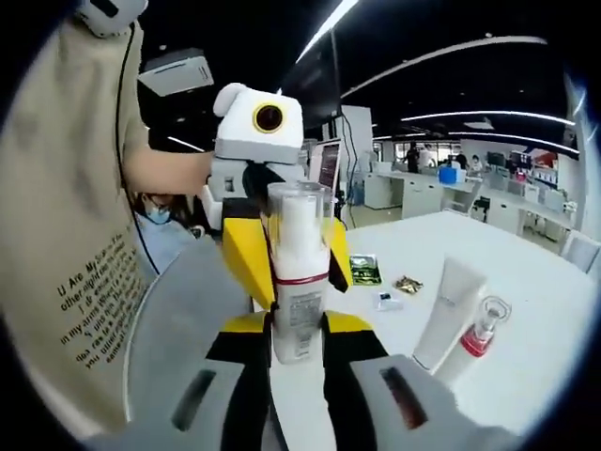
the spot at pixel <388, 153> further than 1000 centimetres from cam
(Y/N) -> N.
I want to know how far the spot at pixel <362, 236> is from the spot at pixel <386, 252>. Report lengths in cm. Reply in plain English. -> distance from the spot at pixel <362, 236> to the spot at pixel <386, 252> is roughly 15.8 centimetres
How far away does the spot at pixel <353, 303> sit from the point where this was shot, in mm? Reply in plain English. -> The spot at pixel <353, 303> has a depth from the camera of 387 millimetres.
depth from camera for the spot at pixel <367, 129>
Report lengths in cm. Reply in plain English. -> The distance from the camera to the spot at pixel <367, 129> is 437.8 centimetres.
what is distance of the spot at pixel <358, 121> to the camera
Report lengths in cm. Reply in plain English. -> Looking through the camera, the spot at pixel <358, 121> is about 430.2 centimetres away.
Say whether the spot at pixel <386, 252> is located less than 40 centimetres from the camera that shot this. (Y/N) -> N.
